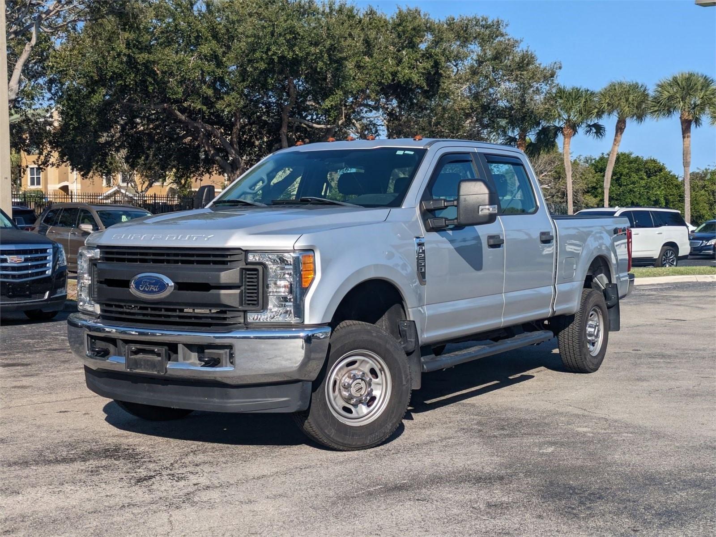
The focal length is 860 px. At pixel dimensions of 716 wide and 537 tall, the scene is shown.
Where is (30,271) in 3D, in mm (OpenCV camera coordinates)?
(-4591, 41, 12094)

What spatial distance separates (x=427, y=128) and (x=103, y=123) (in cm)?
1421

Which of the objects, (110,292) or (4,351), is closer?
(110,292)

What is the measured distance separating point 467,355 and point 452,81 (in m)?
34.5

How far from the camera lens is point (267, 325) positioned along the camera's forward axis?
5289mm

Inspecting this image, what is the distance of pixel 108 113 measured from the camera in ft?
106

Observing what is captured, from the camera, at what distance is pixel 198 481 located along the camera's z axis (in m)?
5.07

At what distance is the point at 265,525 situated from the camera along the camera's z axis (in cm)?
431

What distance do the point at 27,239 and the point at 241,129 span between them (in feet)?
81.3

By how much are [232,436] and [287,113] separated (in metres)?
28.6

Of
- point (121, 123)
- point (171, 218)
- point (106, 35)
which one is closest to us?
point (171, 218)

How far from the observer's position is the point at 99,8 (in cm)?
2777

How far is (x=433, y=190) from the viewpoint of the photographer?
6.82 metres

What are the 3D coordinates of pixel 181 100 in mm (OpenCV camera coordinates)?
(-6652, -6332, 32406)

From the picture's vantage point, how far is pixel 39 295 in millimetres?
12195

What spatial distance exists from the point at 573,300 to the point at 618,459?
120 inches

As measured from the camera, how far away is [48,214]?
74.0ft

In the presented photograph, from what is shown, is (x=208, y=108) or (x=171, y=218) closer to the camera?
(x=171, y=218)

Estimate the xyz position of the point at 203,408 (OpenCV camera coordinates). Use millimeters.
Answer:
(-958, 869, 5355)

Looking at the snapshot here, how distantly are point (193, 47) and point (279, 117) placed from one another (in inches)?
229

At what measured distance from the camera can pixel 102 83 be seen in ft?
98.8

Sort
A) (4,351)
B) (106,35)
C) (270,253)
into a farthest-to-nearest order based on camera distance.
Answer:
(106,35) > (4,351) > (270,253)

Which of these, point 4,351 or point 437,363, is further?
point 4,351
